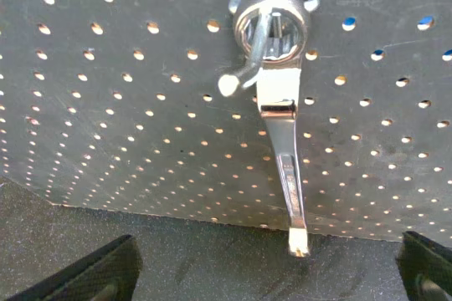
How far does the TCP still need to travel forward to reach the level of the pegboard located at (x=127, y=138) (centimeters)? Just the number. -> 9.0
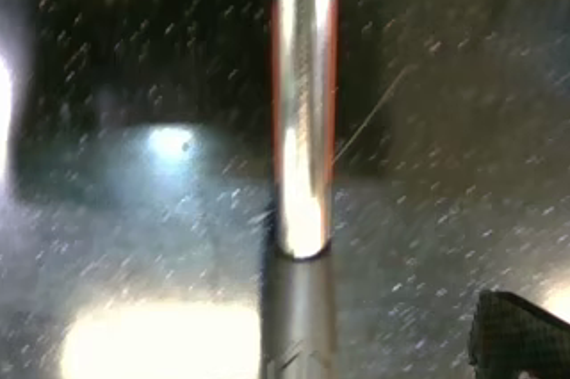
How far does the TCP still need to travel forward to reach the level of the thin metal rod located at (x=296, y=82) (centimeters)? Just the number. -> 2.8
